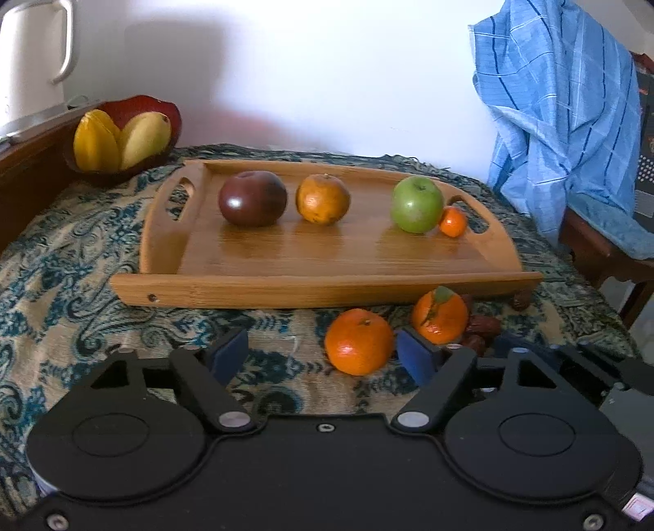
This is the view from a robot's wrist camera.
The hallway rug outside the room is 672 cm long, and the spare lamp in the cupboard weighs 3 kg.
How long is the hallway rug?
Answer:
672 cm
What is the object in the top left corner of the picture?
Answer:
It is a white jug with a handle.
Order the mandarin seen at x=359, y=341 and the wooden tray seen at x=327, y=288 by distance to the camera: which is closest?
Answer:
mandarin
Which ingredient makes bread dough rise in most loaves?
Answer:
Yeast
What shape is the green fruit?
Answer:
Roughly round
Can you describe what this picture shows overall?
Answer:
A black gripper reaches toward a surface covered with a patterned cloth, where a wooden tray holds several fruits. More fruit lies in front of the tray and in a bowl at the back left. A white jug stands on the left, and a blue checked cloth hangs on the right.
